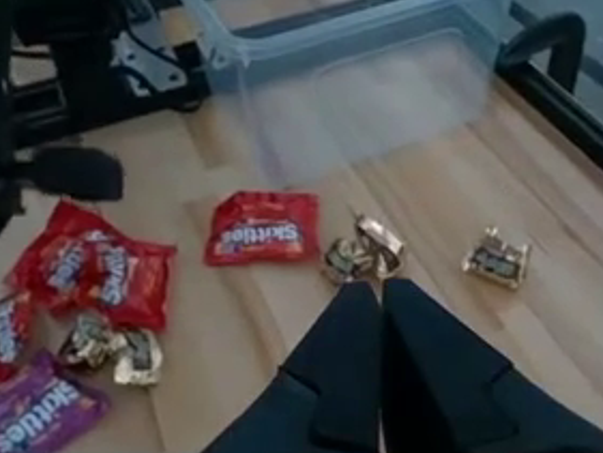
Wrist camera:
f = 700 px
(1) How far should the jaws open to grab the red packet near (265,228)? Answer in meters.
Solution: 0.080 m
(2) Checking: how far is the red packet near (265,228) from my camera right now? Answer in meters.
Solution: 0.527 m
